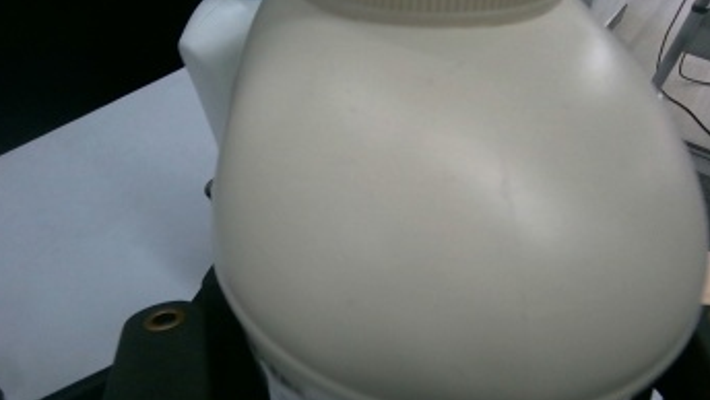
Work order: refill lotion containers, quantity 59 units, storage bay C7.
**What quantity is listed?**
59 units

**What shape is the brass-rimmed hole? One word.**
Round

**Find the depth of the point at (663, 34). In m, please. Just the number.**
1.786

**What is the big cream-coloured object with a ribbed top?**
It looks like a large plastic bottle or jar with a ribbed cap.

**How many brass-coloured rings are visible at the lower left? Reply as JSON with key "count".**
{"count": 1}

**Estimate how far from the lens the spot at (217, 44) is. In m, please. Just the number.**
0.219

